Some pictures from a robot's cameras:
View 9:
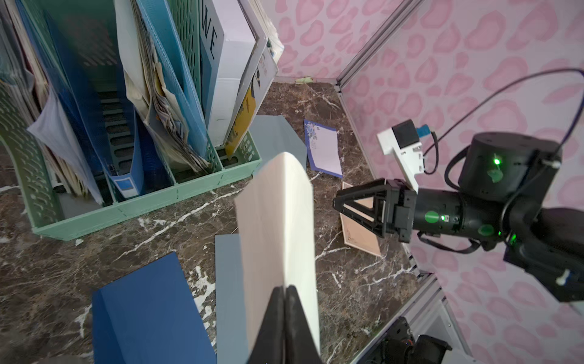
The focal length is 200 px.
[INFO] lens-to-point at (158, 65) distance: 0.221 m
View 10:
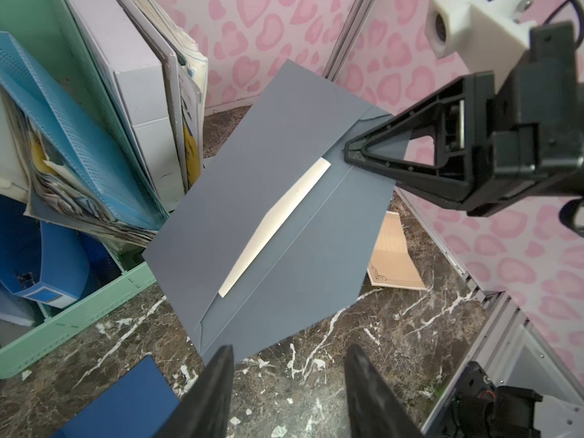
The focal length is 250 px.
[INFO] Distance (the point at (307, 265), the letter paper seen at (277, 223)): 0.036 m
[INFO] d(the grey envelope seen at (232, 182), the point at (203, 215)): 0.035 m
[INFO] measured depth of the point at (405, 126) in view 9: 0.258 m
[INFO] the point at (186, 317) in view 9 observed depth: 0.354 m
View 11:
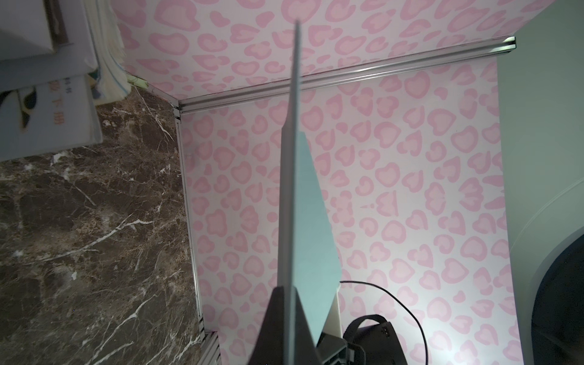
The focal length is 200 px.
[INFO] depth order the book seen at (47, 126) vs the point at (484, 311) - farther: The point at (484, 311)
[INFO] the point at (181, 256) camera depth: 0.564 m
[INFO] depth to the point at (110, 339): 0.358 m
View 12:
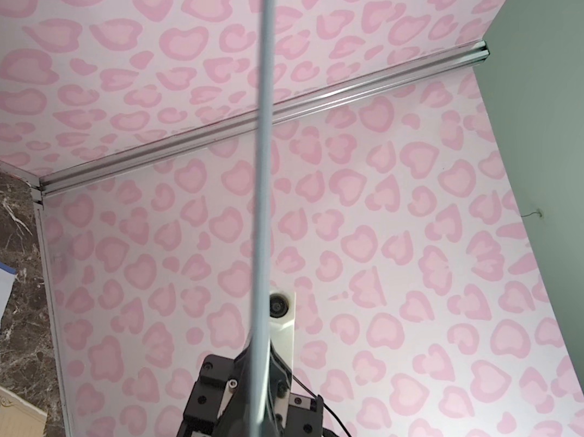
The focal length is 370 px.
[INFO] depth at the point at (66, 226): 0.759 m
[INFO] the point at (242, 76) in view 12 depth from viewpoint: 0.647 m
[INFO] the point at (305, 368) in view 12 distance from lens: 0.716 m
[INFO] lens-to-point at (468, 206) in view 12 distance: 0.761 m
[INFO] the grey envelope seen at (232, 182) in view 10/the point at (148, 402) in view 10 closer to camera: The grey envelope seen at (232, 182) in view 10
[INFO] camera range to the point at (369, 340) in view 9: 0.500 m
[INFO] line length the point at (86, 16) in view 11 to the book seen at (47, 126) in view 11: 0.060 m
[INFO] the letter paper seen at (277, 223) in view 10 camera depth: 0.183 m
